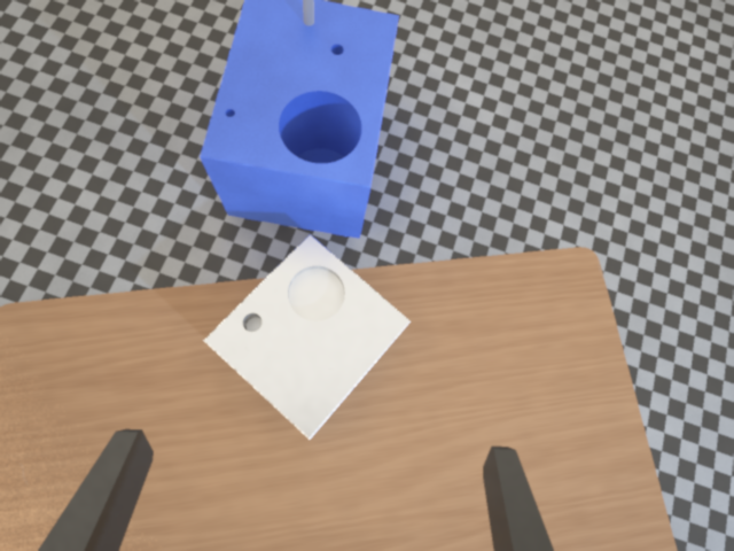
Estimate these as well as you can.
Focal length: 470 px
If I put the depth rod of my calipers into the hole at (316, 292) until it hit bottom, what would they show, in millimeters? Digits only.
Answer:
5
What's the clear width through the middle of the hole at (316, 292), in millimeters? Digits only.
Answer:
26
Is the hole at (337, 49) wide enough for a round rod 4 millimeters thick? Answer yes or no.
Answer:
yes
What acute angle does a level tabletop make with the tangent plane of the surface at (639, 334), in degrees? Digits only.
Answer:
0
